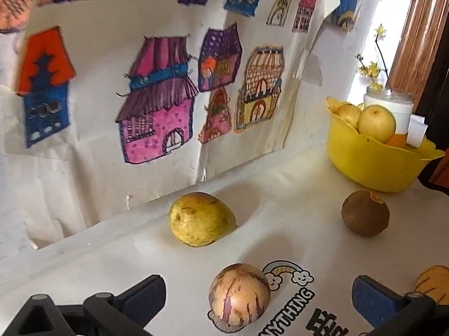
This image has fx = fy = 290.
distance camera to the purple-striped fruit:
205 millimetres
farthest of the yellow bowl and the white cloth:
The yellow bowl
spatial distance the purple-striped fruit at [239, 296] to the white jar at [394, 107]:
352 millimetres
